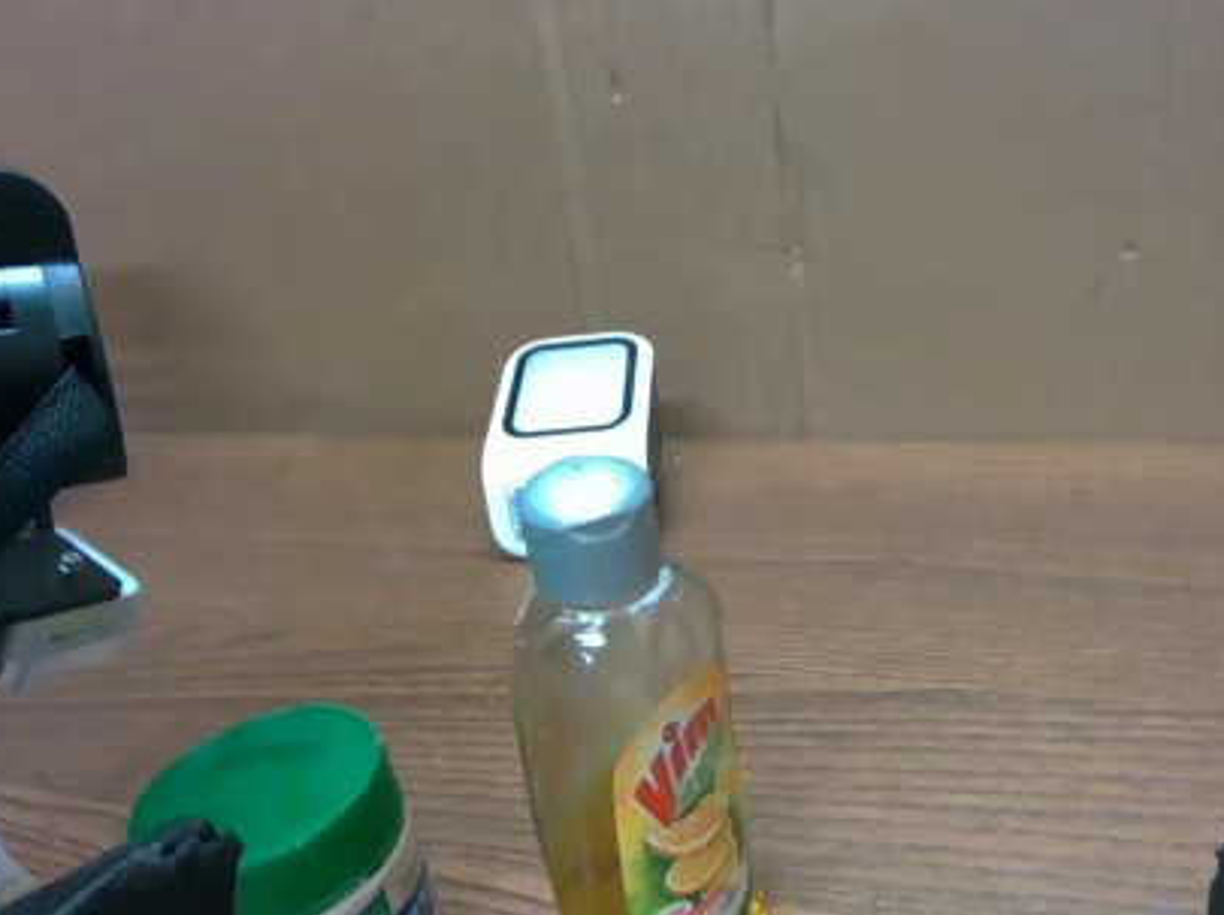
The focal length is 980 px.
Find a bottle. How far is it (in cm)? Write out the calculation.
Location: (630, 762)
Edges: (525, 764), (731, 733)
Span in the image = sqrt((731 - 525)^2 + (764 - 733)^2) = 208 px
Real span ≈ 5.1 cm
Distance from the camera = focal length * real span / span in the image = 980 * 5.1 / 208 = 24.0 cm
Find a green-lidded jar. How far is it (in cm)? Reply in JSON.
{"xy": [288, 783], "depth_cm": 25.4}
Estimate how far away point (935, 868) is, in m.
0.32
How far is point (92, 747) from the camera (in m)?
0.42
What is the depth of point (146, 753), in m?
0.42
